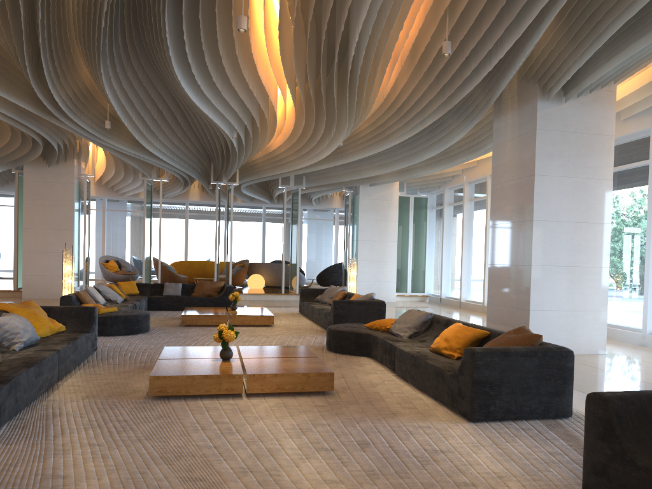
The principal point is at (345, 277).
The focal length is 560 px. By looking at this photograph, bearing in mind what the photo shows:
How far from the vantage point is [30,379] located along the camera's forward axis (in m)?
4.49

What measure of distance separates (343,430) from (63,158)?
1406 cm

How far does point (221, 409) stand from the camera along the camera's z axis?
4.58 m

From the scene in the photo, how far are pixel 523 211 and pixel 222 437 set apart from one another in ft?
18.9

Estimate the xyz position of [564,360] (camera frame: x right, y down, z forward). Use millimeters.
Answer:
(1751, 664, 4518)

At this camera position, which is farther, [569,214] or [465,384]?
[569,214]

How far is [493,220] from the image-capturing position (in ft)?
29.1

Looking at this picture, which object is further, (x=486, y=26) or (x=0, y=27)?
(x=0, y=27)

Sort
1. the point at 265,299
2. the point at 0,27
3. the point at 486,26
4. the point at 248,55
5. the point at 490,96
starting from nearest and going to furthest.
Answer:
the point at 486,26, the point at 0,27, the point at 490,96, the point at 248,55, the point at 265,299

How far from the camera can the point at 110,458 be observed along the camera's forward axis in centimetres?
342

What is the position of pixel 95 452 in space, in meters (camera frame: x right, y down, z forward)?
(-1.55, 1.09, 3.51)

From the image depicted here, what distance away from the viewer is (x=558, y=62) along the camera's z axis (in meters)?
6.83

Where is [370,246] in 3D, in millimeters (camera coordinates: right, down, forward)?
(753, -926, 17209)

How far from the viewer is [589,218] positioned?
800 centimetres

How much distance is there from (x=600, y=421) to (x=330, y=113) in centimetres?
912

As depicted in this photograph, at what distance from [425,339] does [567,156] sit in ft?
11.3

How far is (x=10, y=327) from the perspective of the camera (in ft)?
17.7

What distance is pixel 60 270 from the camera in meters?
15.2

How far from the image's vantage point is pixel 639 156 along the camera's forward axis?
9504 millimetres

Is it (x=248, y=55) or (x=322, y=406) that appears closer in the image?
(x=322, y=406)

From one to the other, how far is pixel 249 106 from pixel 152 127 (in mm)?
2499

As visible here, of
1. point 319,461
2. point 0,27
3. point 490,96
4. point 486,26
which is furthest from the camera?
point 490,96

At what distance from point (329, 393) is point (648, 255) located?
637 centimetres
